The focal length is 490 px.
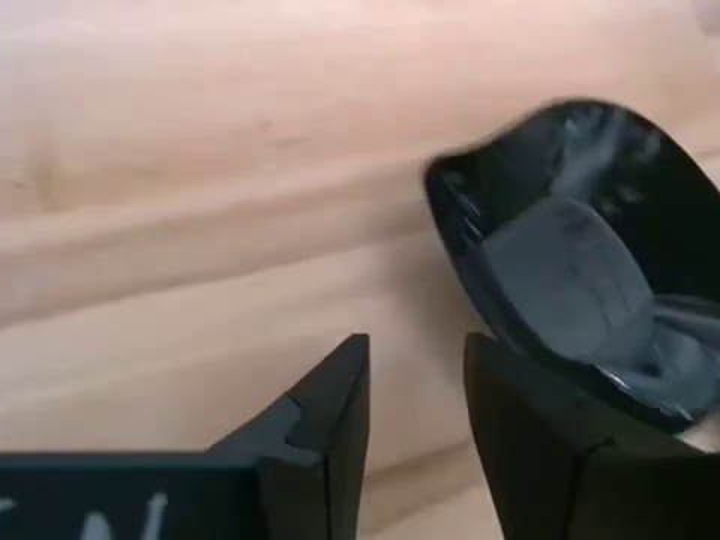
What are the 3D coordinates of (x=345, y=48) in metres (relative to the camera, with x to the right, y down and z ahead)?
(-0.004, -0.067, 0.148)

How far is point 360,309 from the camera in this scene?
0.427ft

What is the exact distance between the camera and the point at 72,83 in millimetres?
127

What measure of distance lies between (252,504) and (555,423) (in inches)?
1.80

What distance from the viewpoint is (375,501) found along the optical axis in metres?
0.119

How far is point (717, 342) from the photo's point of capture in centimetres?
12.0

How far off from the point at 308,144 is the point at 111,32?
0.197 feet

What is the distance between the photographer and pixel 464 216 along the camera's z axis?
4.55 inches

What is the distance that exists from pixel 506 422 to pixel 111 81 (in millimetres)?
127

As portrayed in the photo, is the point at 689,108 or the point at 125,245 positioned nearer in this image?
the point at 125,245

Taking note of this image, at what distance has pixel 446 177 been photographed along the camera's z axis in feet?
0.385

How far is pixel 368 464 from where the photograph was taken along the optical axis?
12.1 cm

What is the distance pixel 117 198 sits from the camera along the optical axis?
0.404ft

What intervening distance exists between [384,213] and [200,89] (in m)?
0.061

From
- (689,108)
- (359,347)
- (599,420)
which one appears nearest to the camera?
(599,420)

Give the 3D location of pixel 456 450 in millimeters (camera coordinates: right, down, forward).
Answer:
(26, 48, 127)

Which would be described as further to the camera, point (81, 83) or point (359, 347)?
point (81, 83)

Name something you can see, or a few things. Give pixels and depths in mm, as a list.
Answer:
- rounded black mini plate (695, 233): 126 mm
